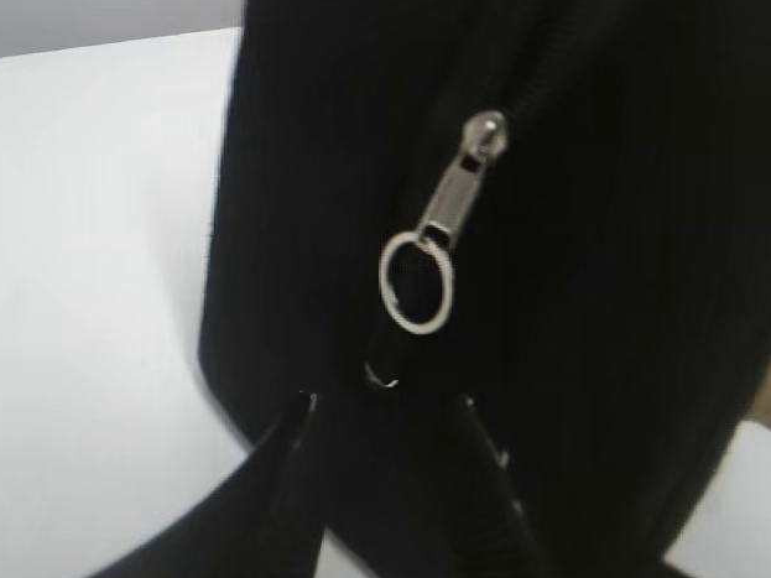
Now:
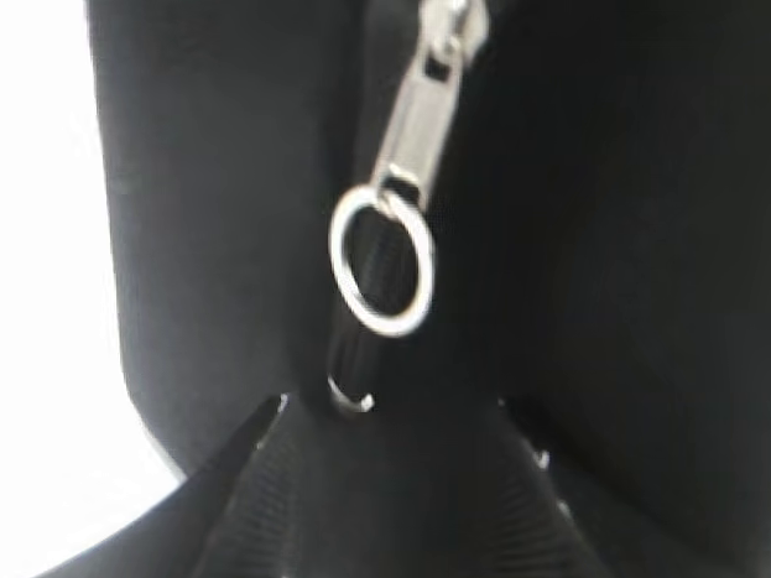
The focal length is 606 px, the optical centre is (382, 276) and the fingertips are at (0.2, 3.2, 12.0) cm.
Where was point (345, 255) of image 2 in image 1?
[390, 276]
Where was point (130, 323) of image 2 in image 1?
[212, 315]
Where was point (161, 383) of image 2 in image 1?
[231, 363]
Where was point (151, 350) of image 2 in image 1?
[226, 337]
